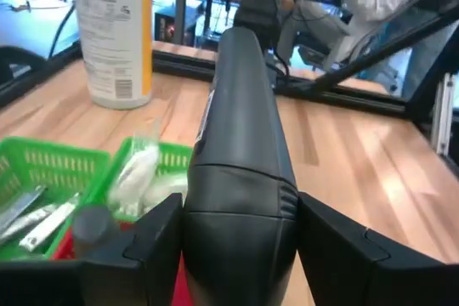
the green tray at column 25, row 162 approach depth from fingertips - 7.0 inches.
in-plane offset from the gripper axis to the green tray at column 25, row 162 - Left: 8.6 inches, down: 2.1 inches.
